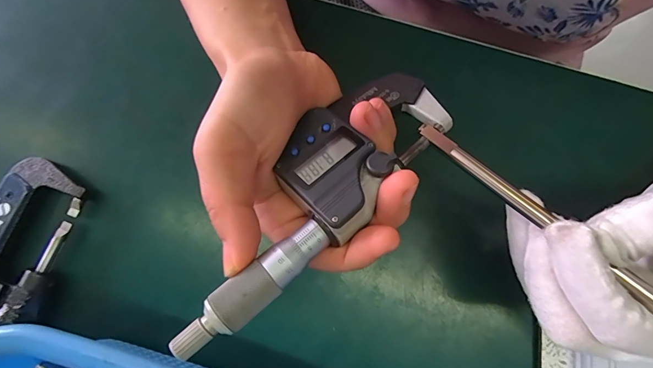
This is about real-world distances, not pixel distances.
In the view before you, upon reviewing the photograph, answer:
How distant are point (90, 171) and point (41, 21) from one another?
114 millimetres

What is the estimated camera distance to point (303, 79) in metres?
0.17

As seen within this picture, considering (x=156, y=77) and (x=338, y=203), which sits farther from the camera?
(x=156, y=77)

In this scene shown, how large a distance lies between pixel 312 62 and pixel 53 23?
204 millimetres

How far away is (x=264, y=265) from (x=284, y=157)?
0.159 feet

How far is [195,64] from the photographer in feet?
0.83

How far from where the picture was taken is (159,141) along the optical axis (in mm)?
244

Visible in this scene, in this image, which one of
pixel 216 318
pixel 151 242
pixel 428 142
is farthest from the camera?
pixel 151 242

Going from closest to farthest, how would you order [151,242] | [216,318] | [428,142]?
[216,318] → [428,142] → [151,242]

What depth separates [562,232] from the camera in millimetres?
140

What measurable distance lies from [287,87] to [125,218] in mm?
152

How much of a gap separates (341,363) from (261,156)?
140mm

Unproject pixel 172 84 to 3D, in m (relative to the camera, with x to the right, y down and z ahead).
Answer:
(-0.106, -0.068, 0.251)

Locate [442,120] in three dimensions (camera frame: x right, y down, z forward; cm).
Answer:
(5.7, -3.1, 17.7)

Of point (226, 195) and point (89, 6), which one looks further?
point (89, 6)

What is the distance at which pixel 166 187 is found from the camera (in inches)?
9.47

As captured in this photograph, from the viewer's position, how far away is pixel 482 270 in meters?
0.23

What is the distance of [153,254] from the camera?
9.20 inches

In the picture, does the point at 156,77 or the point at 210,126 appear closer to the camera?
the point at 210,126

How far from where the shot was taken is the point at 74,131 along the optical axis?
0.801ft

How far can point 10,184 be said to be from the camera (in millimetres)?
223

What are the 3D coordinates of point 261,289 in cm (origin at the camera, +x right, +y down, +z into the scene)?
(-2.6, 4.2, 14.2)

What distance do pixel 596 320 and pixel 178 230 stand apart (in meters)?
0.22
